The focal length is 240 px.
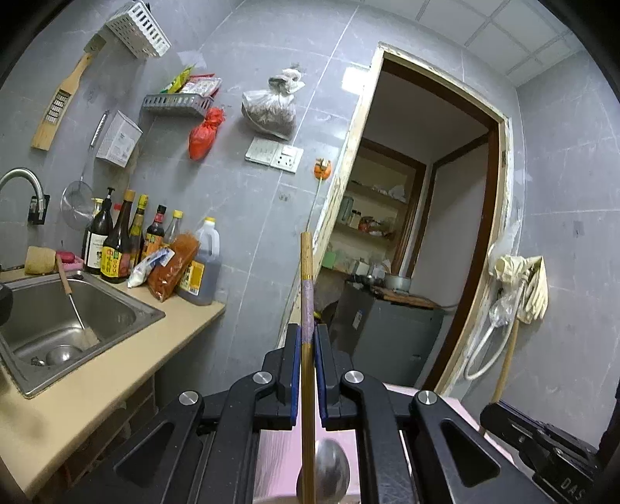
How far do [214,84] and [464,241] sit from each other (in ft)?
4.850

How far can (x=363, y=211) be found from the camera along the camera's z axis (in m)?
2.055

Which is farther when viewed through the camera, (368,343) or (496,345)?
(368,343)

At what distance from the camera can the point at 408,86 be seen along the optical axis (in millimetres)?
1087

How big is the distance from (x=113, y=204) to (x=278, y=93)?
0.645m

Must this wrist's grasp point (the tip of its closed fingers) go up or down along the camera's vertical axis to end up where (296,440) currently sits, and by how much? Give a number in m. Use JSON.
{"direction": "down", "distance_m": 0.202}

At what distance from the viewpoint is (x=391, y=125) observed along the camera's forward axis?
1657 millimetres

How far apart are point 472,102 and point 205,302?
141.6cm

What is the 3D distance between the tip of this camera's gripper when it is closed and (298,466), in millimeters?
231

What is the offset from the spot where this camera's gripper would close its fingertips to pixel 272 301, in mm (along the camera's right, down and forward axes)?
(-105, 61, 607)

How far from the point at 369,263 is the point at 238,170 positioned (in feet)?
5.197

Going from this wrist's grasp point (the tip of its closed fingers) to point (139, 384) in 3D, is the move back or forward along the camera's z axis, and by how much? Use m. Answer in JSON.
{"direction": "forward", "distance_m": 0.131}

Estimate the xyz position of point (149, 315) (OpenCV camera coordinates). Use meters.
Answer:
(-0.357, 0.102, 0.452)

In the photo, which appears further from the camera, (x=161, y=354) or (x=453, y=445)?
(x=161, y=354)

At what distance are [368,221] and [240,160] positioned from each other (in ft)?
5.077

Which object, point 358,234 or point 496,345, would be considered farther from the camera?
point 358,234

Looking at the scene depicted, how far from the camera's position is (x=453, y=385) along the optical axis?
78.8 cm

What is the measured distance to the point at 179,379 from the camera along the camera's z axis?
0.748m

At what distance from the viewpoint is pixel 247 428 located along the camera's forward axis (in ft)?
0.182

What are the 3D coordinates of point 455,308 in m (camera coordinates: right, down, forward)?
(0.822, 0.212, 1.118)

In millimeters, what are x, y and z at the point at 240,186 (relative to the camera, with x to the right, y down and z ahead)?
(-207, -262, 695)

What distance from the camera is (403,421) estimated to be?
63mm

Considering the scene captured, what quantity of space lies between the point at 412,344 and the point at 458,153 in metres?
1.408

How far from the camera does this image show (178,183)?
0.684m

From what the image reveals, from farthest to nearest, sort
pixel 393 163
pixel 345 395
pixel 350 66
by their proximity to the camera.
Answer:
pixel 393 163, pixel 350 66, pixel 345 395

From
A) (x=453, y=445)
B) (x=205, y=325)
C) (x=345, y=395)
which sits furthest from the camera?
(x=205, y=325)

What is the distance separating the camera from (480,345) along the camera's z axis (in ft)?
2.112
